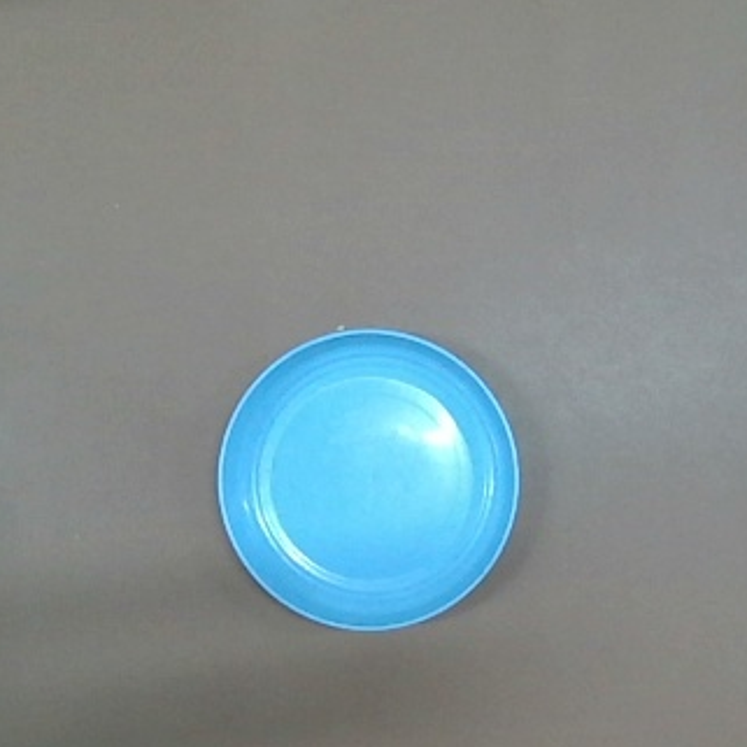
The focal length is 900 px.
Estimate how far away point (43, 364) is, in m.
0.613
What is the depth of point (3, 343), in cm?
61.3
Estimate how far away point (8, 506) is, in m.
0.616
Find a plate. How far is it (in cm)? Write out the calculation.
Pixel: (368, 450)
Edges: (219, 480), (517, 480)
Apparent span = 517 - 219 = 298 px
Real span ≈ 19.7 cm
Depth = focal length * real span / apparent span = 900 * 19.7 / 298 = 59.5 cm
